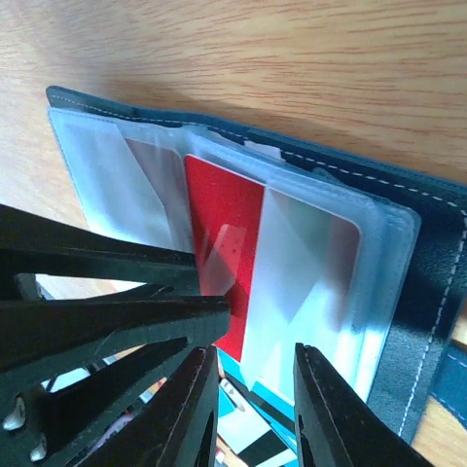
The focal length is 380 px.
Question: To put the card holder at pixel (455, 213) dead centre, is aiming the camera a bit more to the right the correct fix?
Answer: yes

Question: To push the card holder at pixel (455, 213) off the nearer of the photo's left and right edges, which side of it do I poke, left or right?
Answer: left

